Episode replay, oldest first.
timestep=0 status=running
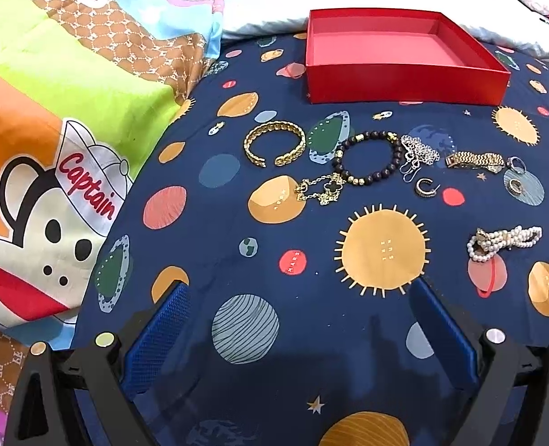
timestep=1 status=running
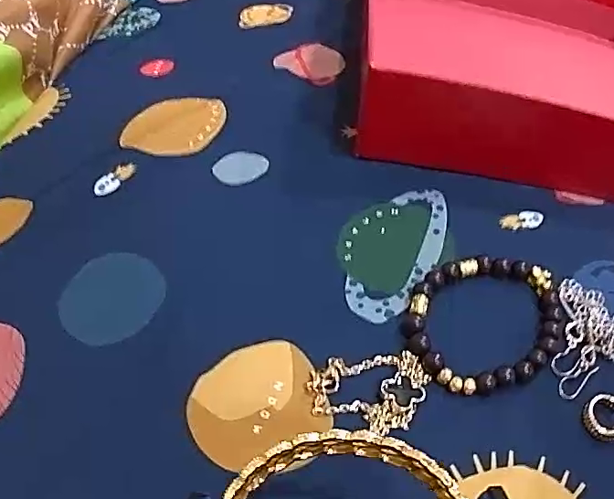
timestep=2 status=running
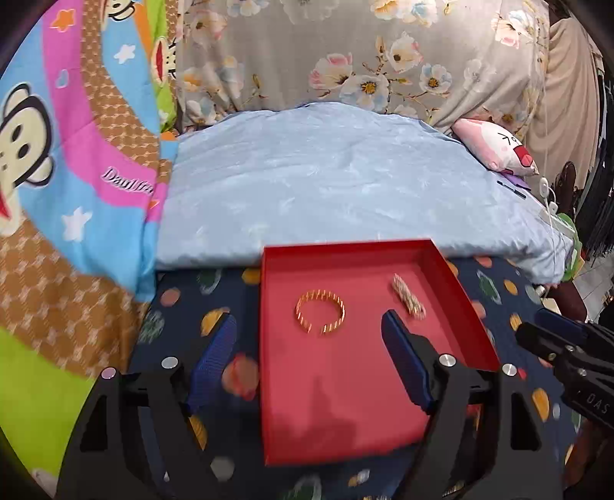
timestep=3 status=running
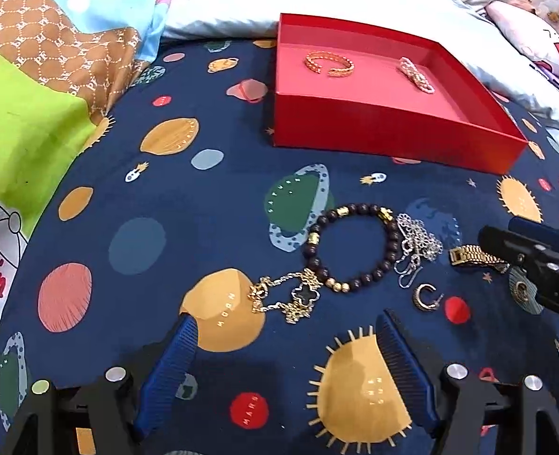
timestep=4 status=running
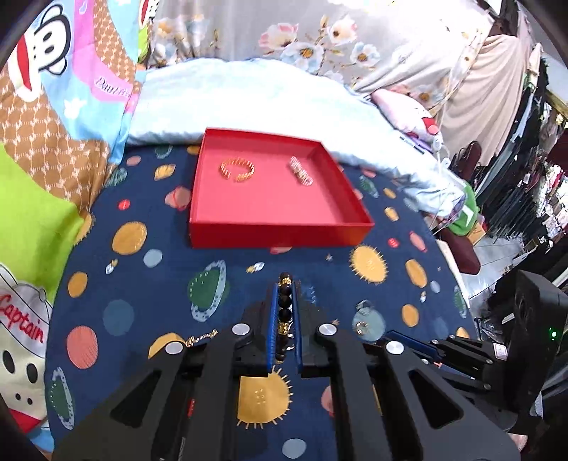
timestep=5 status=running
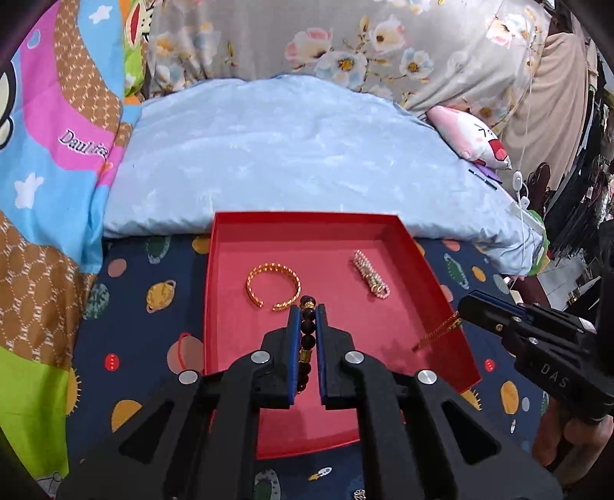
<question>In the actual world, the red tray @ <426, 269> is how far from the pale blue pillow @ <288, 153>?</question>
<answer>About 11.9 inches apart.</answer>
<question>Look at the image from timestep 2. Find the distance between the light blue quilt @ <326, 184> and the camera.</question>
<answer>17.5 inches from the camera.</answer>
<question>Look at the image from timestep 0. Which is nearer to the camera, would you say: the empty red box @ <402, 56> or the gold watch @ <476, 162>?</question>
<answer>The gold watch, it seems.</answer>
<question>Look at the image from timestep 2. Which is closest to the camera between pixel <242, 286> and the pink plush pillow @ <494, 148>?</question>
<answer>It looks like pixel <242, 286> is nearer.</answer>
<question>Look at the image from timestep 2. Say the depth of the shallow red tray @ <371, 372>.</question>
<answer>Roughly 8.8 inches.</answer>
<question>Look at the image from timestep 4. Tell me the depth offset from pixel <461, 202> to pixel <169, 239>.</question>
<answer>Just about -19.2 inches.</answer>
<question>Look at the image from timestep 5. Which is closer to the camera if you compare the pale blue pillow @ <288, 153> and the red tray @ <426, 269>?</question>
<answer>The red tray is closer.</answer>
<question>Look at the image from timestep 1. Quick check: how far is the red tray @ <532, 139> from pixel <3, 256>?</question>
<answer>Estimated: 9.2 inches.</answer>
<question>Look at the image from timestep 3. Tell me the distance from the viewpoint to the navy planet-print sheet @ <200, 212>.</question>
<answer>The navy planet-print sheet @ <200, 212> sits about 7.3 inches away.</answer>
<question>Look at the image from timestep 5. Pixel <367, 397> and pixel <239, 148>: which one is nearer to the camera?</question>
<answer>That's pixel <367, 397>.</answer>
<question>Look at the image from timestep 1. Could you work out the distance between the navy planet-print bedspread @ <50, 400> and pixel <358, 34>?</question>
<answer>Estimated: 11.4 inches.</answer>
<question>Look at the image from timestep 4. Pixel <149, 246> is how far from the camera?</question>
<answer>9.2 inches, roughly.</answer>
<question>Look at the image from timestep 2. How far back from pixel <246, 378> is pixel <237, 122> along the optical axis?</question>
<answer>Looks like 21.7 inches.</answer>
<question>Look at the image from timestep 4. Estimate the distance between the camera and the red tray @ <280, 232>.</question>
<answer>It's roughly 10.2 inches from the lens.</answer>
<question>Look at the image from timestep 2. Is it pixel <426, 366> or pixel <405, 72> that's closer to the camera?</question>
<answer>That's pixel <426, 366>.</answer>
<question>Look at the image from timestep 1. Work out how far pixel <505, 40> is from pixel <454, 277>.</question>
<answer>Close to 9.6 inches.</answer>
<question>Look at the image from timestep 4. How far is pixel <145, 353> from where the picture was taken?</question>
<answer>The camera is 6.1 inches from pixel <145, 353>.</answer>
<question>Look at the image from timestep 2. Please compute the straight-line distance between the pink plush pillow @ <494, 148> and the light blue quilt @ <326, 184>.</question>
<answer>approx 32.8 inches</answer>
